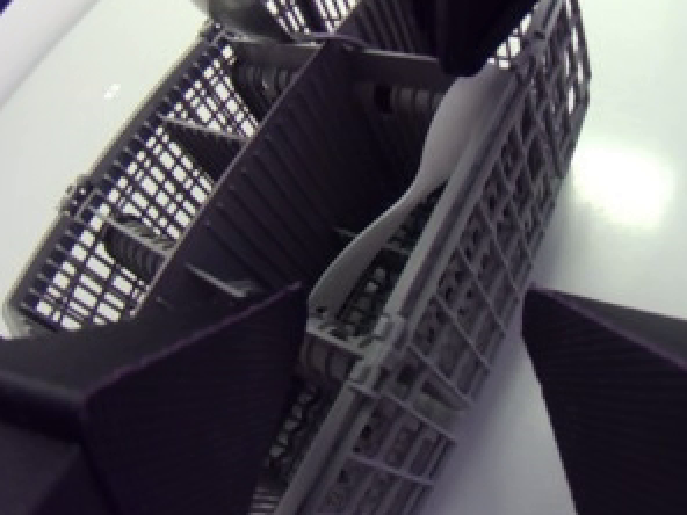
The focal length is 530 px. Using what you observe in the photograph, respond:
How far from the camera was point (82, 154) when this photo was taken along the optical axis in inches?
17.29

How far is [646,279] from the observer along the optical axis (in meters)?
0.213

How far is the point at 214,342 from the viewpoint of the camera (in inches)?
2.86

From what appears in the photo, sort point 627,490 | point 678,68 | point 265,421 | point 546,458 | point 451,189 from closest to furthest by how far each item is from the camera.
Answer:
1. point 627,490
2. point 265,421
3. point 451,189
4. point 546,458
5. point 678,68

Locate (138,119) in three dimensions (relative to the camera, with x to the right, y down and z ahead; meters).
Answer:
(-0.096, -0.059, 0.223)

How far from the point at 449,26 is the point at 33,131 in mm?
546

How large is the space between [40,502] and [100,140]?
18.21 inches

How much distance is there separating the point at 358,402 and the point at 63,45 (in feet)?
2.278

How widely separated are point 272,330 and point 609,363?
0.057 meters

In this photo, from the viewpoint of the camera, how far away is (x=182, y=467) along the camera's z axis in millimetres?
64

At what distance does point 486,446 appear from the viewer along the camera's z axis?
209 mm

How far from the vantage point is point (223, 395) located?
0.250ft

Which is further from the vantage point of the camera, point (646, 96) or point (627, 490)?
point (646, 96)

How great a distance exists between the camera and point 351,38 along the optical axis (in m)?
0.202

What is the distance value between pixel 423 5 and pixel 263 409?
12.4 cm

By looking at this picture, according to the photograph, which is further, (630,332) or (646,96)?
(646,96)

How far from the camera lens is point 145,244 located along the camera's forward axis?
0.663ft

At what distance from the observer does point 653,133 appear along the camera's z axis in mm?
244

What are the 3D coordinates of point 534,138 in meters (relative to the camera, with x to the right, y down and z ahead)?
(0.067, -0.041, 0.173)

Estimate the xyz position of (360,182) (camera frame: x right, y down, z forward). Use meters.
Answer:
(0.008, -0.033, 0.232)

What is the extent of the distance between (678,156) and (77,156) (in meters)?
0.475

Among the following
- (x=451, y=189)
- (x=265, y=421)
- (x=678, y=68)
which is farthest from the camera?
(x=678, y=68)
